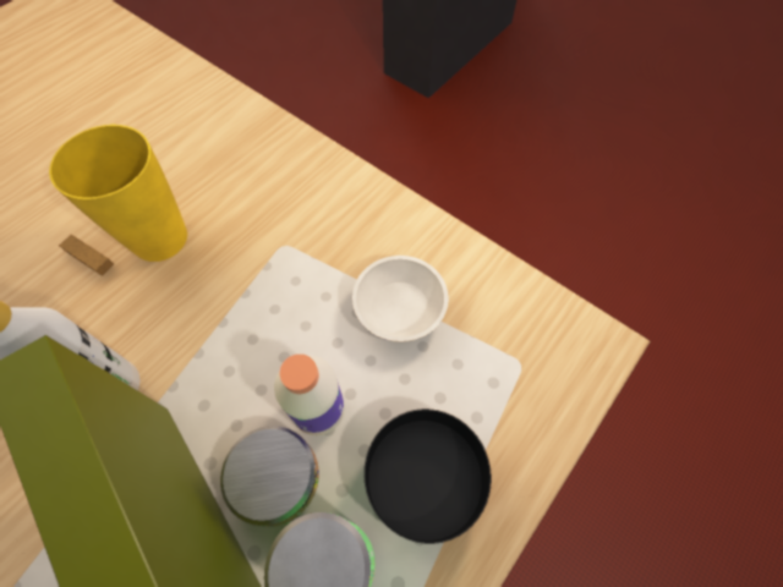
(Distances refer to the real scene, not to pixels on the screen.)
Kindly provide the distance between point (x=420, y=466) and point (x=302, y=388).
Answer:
15.6 cm.
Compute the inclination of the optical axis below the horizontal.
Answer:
63 degrees.
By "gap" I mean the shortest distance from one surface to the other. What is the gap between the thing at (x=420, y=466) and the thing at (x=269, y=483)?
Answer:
4.5 cm.
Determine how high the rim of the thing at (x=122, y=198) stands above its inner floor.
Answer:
13.4 cm.
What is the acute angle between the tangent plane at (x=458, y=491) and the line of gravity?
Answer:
90 degrees.
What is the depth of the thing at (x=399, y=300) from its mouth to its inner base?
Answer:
2.6 cm.
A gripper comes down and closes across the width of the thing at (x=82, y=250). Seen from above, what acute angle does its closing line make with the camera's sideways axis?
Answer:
57 degrees.
